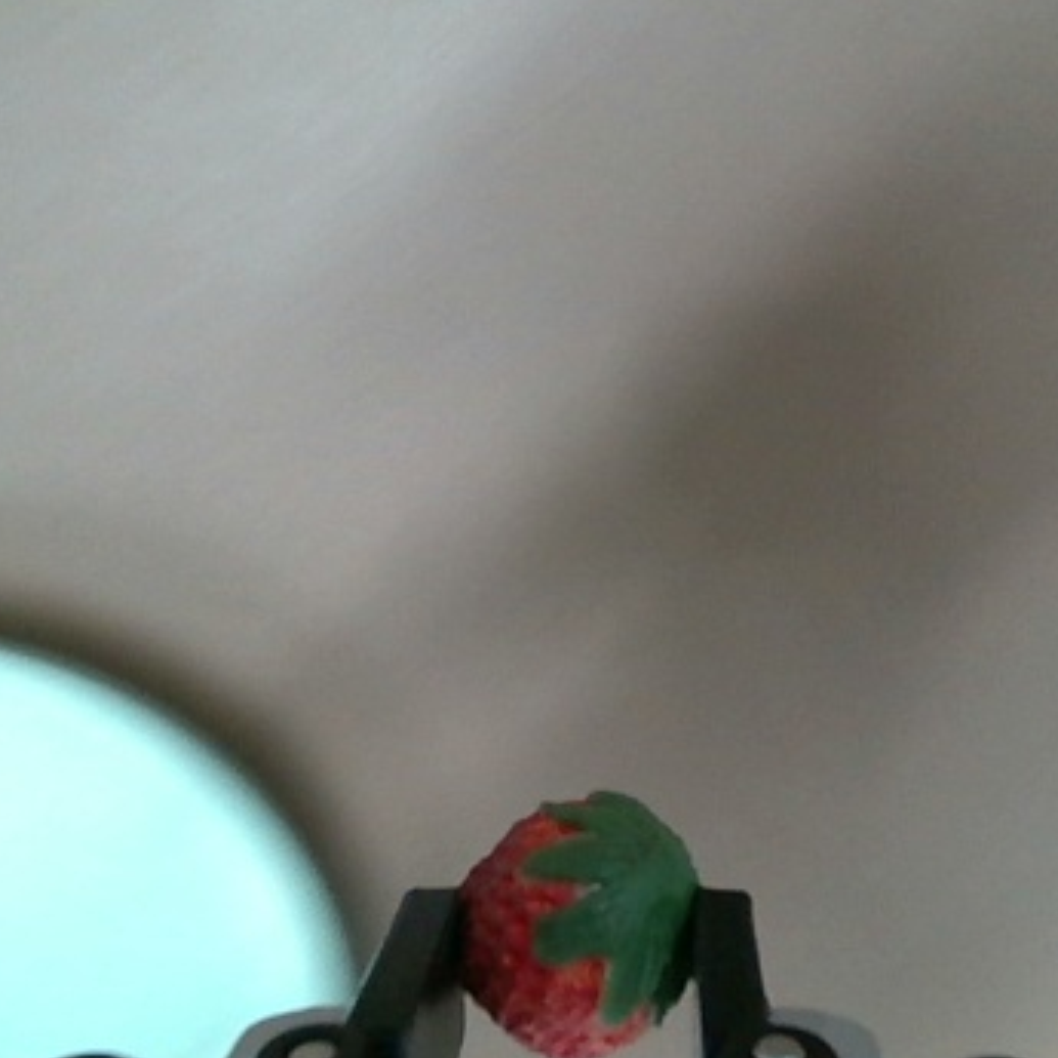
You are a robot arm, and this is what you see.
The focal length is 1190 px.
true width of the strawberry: 3.1cm.
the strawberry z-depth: 14.3cm.
